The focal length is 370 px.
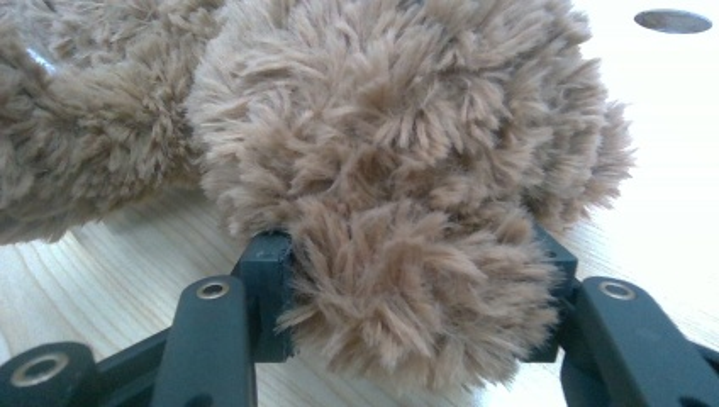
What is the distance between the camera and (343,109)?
7.5 cm

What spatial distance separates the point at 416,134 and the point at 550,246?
3.5 cm

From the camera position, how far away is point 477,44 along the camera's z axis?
0.243ft

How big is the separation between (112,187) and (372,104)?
11.6 centimetres

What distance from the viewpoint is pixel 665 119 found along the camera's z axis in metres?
0.204

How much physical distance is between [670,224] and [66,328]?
25.1cm

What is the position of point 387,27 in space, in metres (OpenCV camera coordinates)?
(0.006, -0.036, 0.076)

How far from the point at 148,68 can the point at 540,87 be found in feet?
0.434

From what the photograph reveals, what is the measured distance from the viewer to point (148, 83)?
0.443ft

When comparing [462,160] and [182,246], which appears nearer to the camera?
[462,160]

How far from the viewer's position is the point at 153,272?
0.160m

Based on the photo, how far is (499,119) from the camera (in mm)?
75

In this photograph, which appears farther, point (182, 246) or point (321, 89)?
point (182, 246)

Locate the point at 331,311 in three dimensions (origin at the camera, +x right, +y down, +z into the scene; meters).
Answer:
(-0.005, 0.021, 0.071)

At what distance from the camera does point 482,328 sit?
67 millimetres

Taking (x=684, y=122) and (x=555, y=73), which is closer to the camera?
(x=555, y=73)

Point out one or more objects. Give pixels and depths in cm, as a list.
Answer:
- bear (407,204): 7.2 cm

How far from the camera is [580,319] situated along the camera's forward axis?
0.217ft
